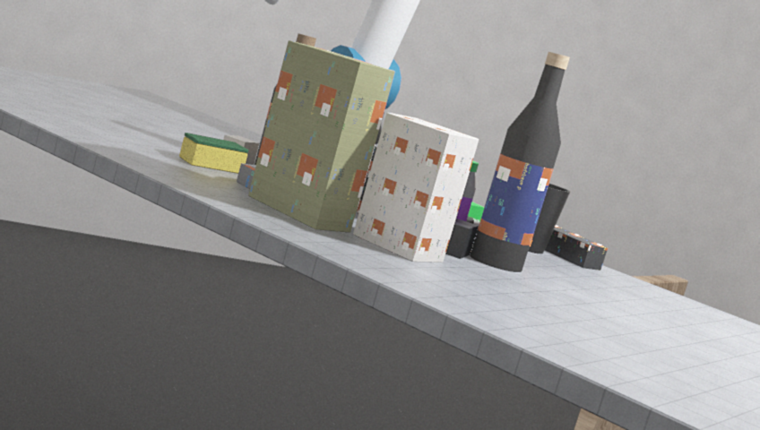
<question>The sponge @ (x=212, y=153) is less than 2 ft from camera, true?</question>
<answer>no</answer>
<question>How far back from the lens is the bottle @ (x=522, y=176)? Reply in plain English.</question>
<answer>The depth is 4.6 ft.</answer>
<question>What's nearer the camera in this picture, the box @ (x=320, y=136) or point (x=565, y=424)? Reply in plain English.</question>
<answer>Looks like the box @ (x=320, y=136).</answer>
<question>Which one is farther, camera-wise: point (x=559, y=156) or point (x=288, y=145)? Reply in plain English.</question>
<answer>Point (x=559, y=156), by depth.</answer>
